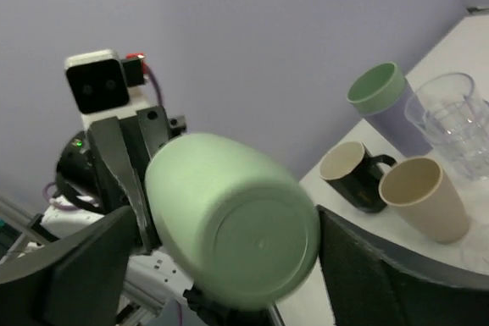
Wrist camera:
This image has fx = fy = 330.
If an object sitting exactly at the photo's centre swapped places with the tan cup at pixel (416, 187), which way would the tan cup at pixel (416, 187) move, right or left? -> Left
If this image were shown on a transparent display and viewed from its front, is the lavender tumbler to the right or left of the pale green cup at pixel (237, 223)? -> Right
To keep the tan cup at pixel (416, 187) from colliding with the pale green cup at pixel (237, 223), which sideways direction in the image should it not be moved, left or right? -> Left
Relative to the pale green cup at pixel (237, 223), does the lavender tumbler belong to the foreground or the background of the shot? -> The background
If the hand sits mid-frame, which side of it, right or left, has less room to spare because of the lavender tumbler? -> Right
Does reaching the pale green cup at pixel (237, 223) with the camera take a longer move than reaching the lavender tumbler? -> No
